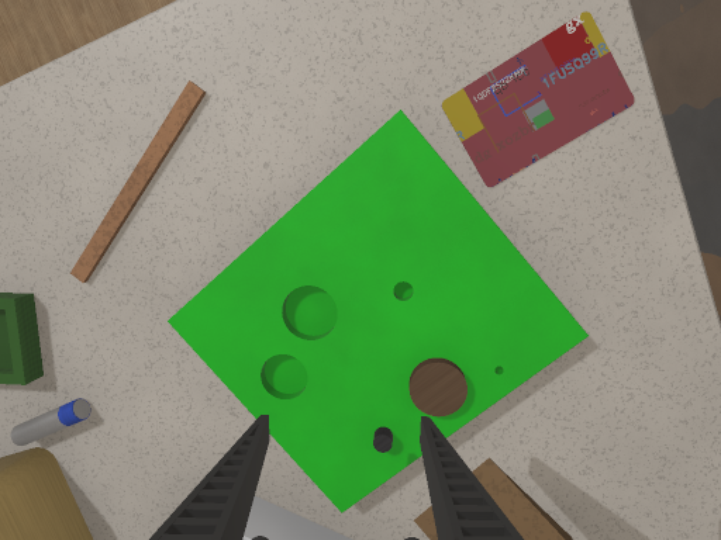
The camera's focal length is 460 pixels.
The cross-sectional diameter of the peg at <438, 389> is 3.2 centimetres.
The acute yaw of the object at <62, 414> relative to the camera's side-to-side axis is 25 deg.
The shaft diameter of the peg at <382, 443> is 1.1 centimetres.
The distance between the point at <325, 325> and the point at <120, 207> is 14.1 centimetres.
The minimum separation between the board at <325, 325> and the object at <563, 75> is 1.1 centimetres.
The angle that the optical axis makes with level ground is 79 deg.
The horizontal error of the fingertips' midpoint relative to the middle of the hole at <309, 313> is 3.9 centimetres.
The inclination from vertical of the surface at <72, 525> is 0 deg.
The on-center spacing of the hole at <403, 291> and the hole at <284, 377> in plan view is 8.6 centimetres.
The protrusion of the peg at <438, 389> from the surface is 0.7 centimetres.
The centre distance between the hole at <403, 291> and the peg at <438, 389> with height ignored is 5.7 centimetres.
